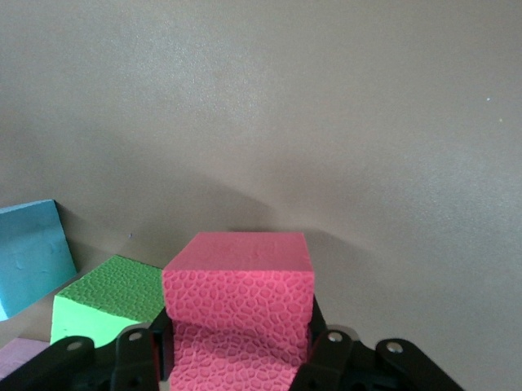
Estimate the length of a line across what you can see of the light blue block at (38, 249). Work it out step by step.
Actual size ≈ 6.5 cm
Opposite edges: (38, 201), (38, 300)
Size in the image = 300 − 201 = 99 px
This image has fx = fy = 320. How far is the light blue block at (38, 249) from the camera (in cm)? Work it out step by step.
Depth = focal length × actual size ÷ size in the image = 320 × 6.5 ÷ 99 = 21.0 cm
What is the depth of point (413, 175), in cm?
19.5
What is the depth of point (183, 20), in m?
0.190
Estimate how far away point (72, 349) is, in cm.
10.3
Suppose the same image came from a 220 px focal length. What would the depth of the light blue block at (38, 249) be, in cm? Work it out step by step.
Depth = focal length × actual size ÷ size in the image = 220 × 6.5 ÷ 99 = 14.4 cm
